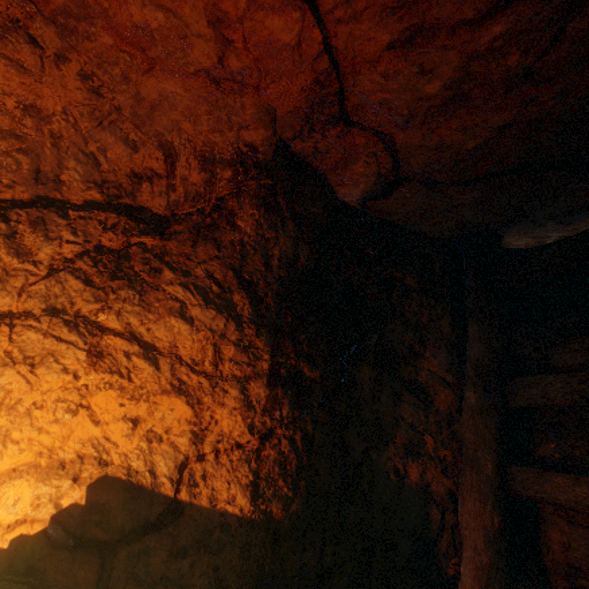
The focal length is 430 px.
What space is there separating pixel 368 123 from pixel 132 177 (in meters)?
2.10

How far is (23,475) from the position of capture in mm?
3370

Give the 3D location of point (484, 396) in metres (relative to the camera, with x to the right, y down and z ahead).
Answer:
(1.65, 0.88, 4.01)

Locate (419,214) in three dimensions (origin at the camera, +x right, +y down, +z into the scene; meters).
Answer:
(1.26, -0.83, 4.46)

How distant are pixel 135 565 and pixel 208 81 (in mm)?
3562

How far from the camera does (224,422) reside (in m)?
3.59

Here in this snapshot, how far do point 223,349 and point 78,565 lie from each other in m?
1.90

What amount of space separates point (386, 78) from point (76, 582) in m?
4.16

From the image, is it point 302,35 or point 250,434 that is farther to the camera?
point 250,434

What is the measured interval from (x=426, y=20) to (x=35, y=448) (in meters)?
4.02

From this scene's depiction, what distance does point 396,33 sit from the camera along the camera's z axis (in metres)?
2.37

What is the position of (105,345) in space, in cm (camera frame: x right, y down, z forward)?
(-156, 41, 349)

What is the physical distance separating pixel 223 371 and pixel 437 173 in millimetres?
2427

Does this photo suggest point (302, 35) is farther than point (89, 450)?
No

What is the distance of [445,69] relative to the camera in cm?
254

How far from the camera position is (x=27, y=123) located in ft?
9.92

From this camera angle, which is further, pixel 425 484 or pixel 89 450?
pixel 425 484

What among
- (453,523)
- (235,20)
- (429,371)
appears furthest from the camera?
(429,371)

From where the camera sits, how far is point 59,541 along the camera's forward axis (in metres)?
3.31

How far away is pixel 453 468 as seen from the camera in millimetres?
4188

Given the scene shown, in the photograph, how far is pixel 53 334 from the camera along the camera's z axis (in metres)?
3.45

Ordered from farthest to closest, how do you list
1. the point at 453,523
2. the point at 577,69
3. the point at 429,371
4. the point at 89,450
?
the point at 429,371 > the point at 453,523 > the point at 89,450 > the point at 577,69

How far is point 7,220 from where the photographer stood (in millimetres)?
3278
